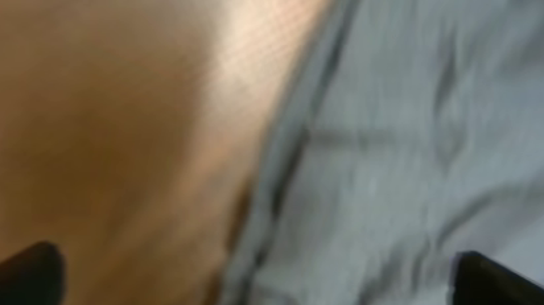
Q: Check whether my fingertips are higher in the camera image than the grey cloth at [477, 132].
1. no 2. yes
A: 1
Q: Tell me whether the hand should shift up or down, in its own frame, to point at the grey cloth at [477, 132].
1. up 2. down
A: 2
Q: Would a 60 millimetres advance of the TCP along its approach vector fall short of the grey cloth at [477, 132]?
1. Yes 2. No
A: 1
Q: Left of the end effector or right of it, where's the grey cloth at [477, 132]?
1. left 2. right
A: 2
